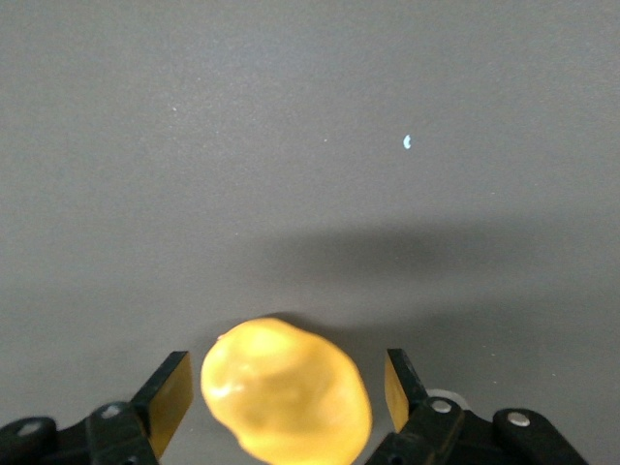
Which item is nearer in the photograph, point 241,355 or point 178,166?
point 241,355

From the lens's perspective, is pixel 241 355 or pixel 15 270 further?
pixel 15 270

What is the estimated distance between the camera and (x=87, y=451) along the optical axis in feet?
0.328

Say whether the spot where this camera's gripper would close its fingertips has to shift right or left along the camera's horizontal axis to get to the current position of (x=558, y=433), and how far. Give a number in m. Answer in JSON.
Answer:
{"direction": "right", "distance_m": 0.073}

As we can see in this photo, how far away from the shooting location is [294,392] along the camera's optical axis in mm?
177

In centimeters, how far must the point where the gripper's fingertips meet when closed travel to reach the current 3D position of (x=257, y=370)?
2.3

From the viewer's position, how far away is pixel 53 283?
21.9cm

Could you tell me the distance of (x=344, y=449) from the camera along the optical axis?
0.174 m

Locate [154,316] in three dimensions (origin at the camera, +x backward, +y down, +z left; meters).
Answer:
(-0.222, 0.047, 0.094)

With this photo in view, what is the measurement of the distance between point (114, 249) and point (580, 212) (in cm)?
26.5

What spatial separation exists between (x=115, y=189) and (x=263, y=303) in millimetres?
106

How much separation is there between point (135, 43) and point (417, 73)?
0.493 feet

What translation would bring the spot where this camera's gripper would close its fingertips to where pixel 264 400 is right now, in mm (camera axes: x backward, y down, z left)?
(-11, 15, 12)

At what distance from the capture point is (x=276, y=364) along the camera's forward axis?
181mm

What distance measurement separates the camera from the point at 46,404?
232 mm

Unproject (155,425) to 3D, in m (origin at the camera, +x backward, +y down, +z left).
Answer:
(-0.118, 0.060, 0.050)

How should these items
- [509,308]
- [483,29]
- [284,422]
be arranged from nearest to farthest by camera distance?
[284,422]
[483,29]
[509,308]

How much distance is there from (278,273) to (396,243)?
0.069 metres

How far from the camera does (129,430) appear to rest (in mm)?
98

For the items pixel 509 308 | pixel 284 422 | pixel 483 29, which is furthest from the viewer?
pixel 509 308

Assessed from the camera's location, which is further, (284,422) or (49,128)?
(49,128)

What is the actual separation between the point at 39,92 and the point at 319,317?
0.198 meters

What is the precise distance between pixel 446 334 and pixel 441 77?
0.144 m

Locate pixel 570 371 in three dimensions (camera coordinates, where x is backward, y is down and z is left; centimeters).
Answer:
(-22.2, 8.1, -15.3)

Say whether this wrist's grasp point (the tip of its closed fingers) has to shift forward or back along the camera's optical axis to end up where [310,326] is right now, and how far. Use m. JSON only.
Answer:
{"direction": "forward", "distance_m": 0.056}

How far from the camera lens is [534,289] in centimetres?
21.5

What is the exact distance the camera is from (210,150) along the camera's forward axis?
20.6cm
